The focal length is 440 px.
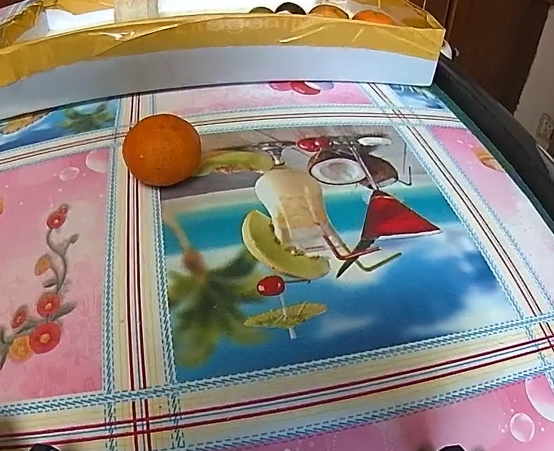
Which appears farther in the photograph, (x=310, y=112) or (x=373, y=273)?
(x=310, y=112)

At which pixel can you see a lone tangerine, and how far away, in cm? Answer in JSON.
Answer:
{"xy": [161, 149], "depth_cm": 16.6}

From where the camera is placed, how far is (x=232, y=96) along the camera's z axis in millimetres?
243

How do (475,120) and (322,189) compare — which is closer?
(322,189)

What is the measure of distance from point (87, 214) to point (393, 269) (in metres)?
0.12

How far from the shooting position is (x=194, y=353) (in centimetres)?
12.6

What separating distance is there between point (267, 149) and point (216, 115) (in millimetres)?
42

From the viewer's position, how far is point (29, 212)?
16.9cm

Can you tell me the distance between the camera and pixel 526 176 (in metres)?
0.21

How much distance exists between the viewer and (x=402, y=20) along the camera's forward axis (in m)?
0.30

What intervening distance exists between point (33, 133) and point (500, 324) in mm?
245

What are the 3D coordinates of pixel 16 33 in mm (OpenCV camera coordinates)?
(-197, -164, 279)

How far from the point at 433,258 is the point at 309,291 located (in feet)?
0.17

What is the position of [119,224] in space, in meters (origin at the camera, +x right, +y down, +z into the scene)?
(-0.062, -0.002, 0.165)

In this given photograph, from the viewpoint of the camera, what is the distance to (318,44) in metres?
0.24

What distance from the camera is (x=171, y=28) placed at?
214mm

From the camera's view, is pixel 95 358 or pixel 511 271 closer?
pixel 95 358

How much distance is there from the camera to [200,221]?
16.7 centimetres

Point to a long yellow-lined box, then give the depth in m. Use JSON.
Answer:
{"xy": [211, 45], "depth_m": 0.228}
